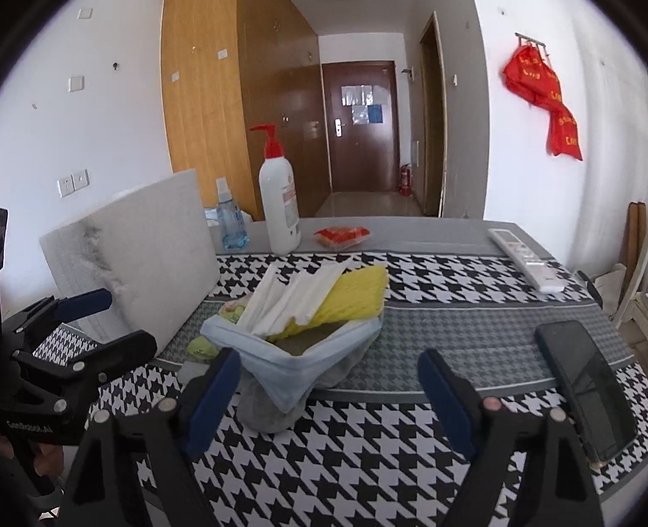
How far from point x=110, y=293 is the remote near x=525, y=259?
Estimated: 48.6cm.
Where along the depth axis is the small spray bottle near x=230, y=219, counting from the camera?
The depth is 42.1cm.
For this photo, is the box near x=329, y=352 or the remote near x=525, y=259 closer to the camera?
The box, by the look of it.
Verify: point x=411, y=367 has smaller depth from the camera than the pump bottle near x=279, y=204.
yes
I'm trying to tell which is farther from the camera, point x=421, y=155 or the paper pack near x=159, y=264.
Point x=421, y=155 is deeper.
